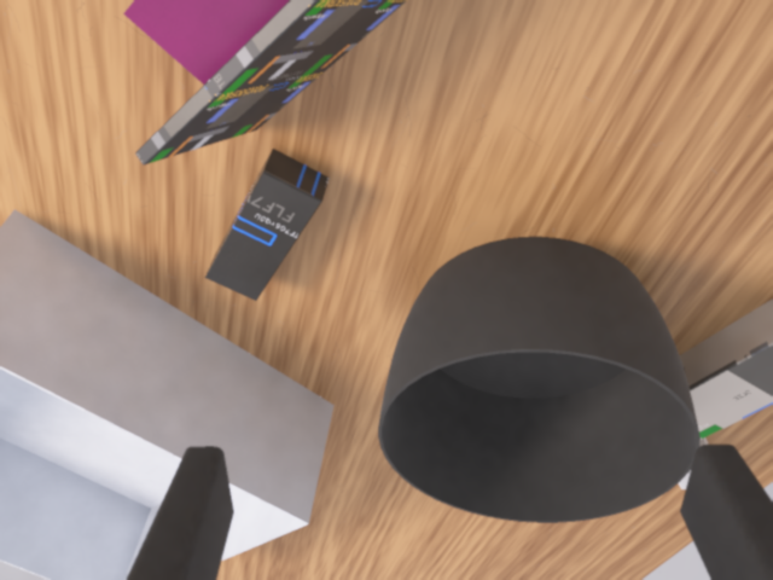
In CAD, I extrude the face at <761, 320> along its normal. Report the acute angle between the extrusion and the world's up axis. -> 90 degrees.
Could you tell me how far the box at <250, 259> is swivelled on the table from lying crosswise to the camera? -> 61 degrees.
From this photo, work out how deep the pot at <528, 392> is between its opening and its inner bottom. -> 3.6 inches.
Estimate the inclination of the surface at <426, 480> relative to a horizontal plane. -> 90 degrees.
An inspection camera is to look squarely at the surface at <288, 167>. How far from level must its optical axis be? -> 0 degrees.
